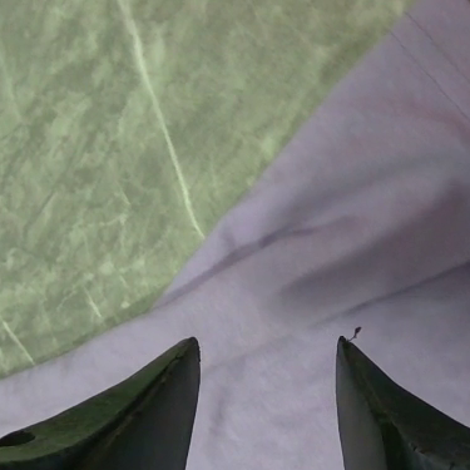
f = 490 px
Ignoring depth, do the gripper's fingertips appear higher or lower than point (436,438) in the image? Higher.
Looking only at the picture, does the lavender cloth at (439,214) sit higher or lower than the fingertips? Higher.
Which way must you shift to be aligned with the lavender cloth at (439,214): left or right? Right.
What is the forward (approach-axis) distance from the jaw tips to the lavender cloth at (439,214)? Around 0.032m.
